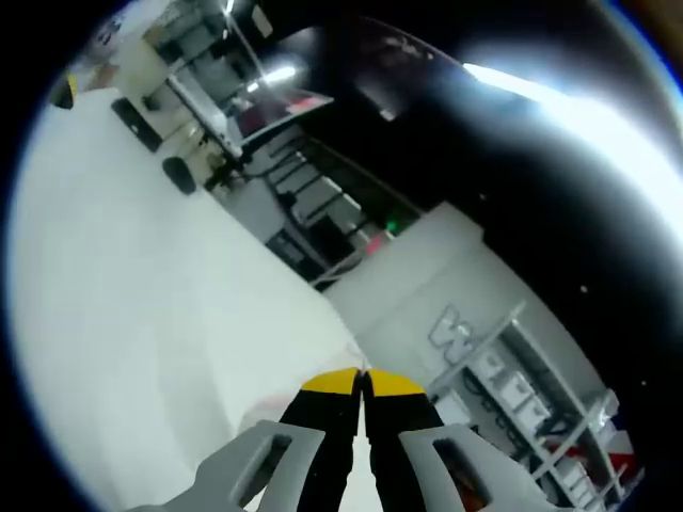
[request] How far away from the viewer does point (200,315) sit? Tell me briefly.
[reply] The z-distance from the camera to point (200,315) is 22.3 cm.
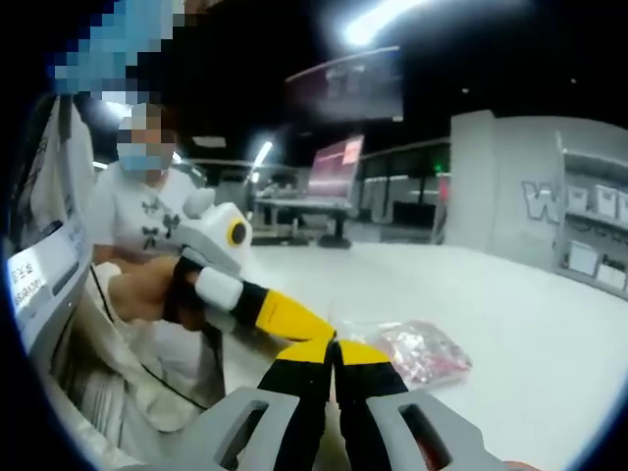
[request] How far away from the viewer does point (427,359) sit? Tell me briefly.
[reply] The z-distance from the camera to point (427,359) is 12.6 cm.
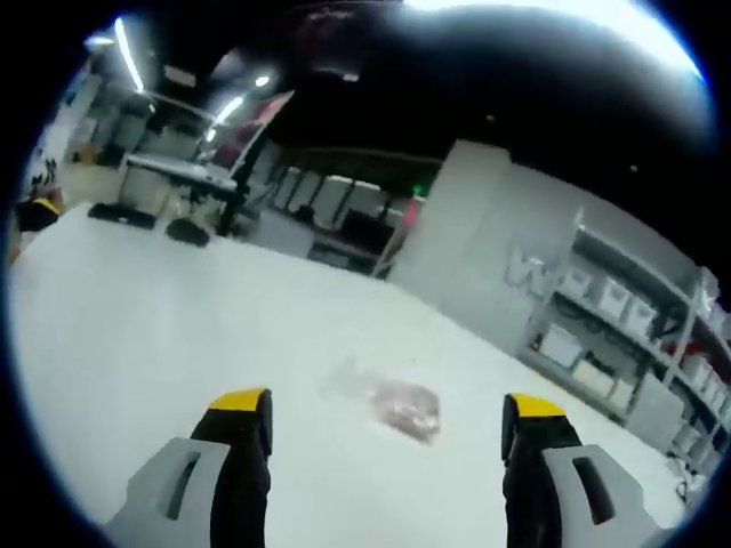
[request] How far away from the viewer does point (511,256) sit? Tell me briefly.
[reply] The z-distance from the camera to point (511,256) is 269.2 cm.
